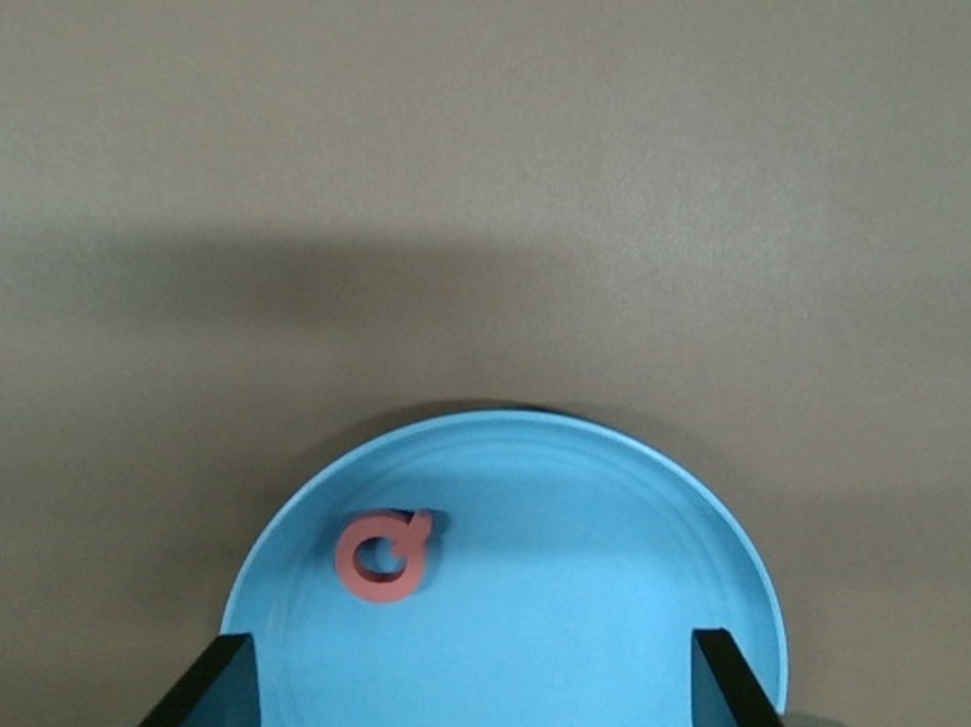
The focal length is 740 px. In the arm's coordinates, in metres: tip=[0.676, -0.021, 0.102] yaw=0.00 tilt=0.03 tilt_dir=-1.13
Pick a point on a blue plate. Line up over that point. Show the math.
Blue plate: pixel (513, 693)
Going straight down, the gripper lands at: (487, 500)
Offset right in the image ≈ 0.008 m
Offset up in the image ≈ -0.075 m
Image right, in the arm's axes = (cos(yaw), sin(yaw)) = (cos(0.00), sin(0.00)) = (1.000, 0.000)
Image up, in the arm's axes = (-sin(yaw), cos(yaw)) = (0.000, 1.000)
Move = offset right × image right + offset up × image up = 0.008 × (1.000, 0.000) + (-0.075) × (0.000, 1.000) = (0.008, -0.075) m
Goal = tip + move = (0.676, -0.021) + (0.008, -0.075) = (0.684, -0.096) m
Distance to move = √(0.008² + (-0.075)²) = 0.075 m
Lined up to begin with (within 0.02 m)? 0.075 ≥ 0.02, so no
